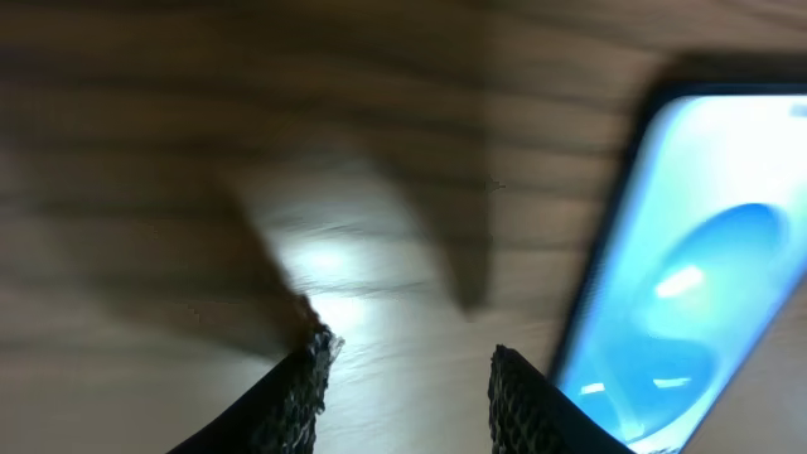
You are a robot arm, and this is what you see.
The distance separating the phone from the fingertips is 0.08 m.
